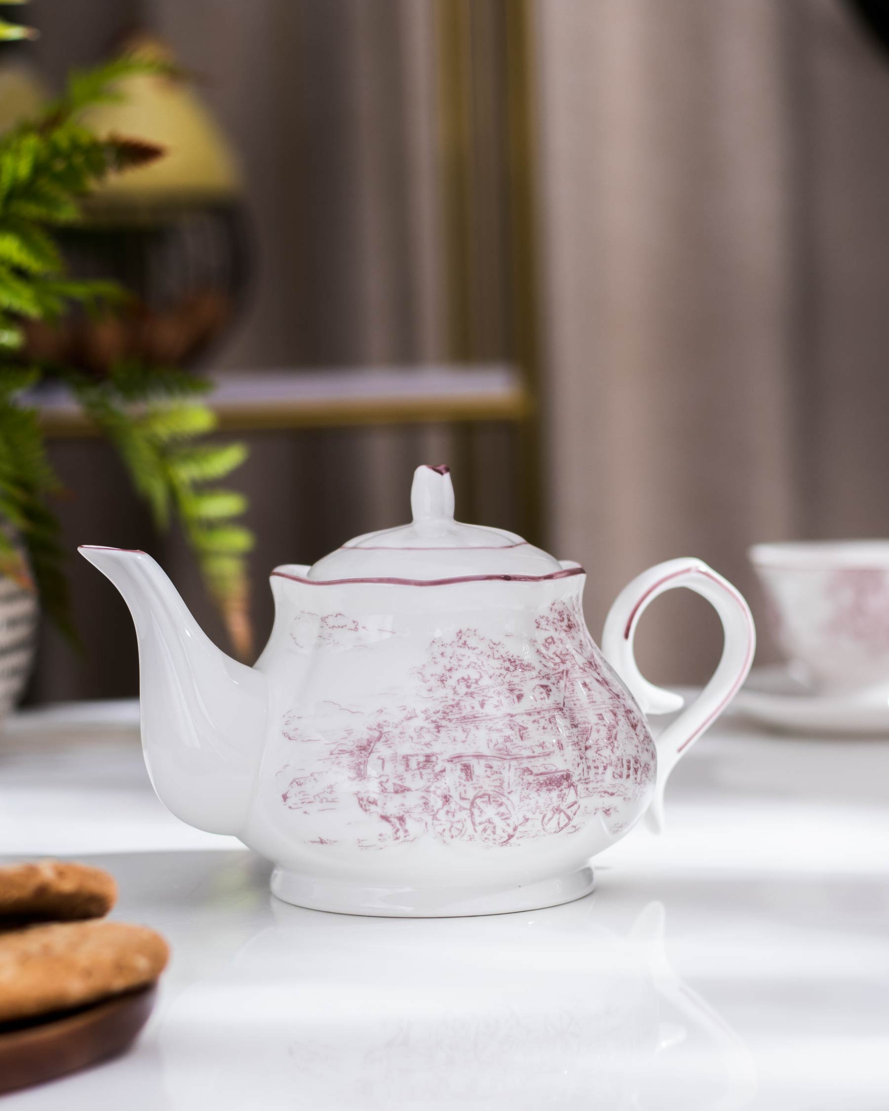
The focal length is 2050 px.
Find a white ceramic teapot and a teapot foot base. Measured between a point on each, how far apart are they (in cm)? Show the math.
White ceramic teapot: at (419, 717), depth ≈ 66.7 cm
Teapot foot base: at (427, 895), depth ≈ 67.3 cm
Gap across the image ≈ 5.9 cm
Depth gap = 67.3 − 66.7 = 0.6 cm
Distance = √(gap across the image² + depth gap²) = √(5.9² + 0.6²) = 5.9 cm
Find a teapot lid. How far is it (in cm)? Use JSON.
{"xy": [434, 543], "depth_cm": 70.5}
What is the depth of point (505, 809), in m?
0.659
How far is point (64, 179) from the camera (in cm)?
92.7
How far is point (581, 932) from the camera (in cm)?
66.6
